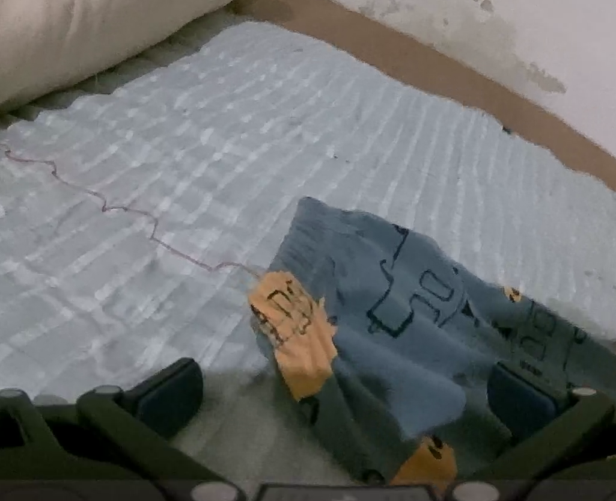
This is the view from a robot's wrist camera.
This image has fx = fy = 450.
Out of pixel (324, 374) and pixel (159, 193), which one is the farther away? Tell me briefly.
I'd go with pixel (159, 193).
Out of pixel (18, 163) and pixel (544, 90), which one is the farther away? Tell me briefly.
I'd go with pixel (544, 90).
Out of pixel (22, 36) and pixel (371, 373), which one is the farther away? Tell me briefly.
I'd go with pixel (22, 36).
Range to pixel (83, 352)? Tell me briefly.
About 14.6 centimeters from the camera.
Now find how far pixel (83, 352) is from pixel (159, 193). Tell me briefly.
Estimated: 11.5 centimeters.
